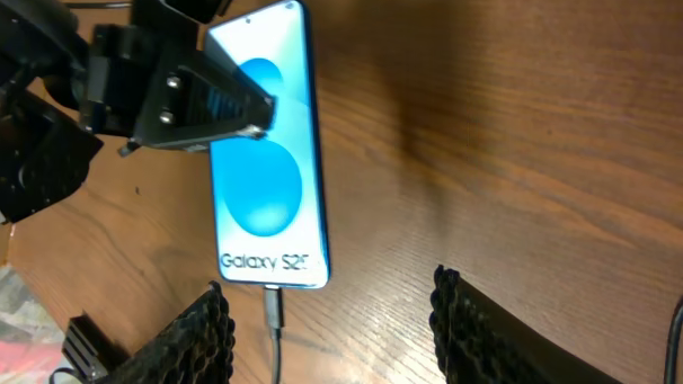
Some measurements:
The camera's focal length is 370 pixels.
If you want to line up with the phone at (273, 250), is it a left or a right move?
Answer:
Hmm, left.
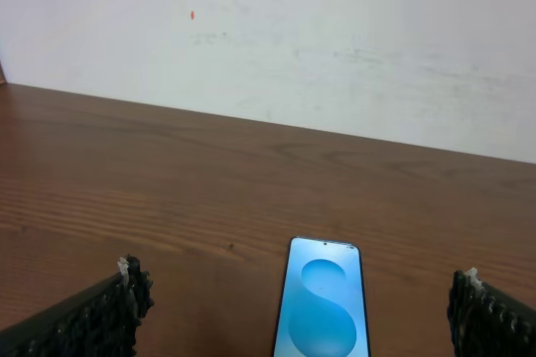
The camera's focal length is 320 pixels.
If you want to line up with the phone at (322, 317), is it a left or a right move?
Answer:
Hmm, right.
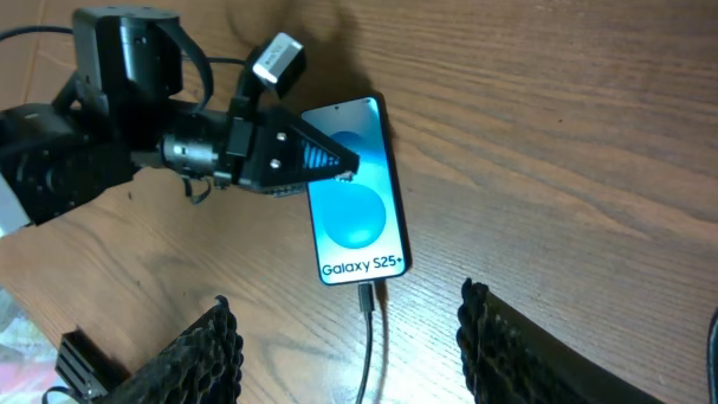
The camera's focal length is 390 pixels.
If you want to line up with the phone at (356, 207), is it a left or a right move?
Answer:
Hmm, right.
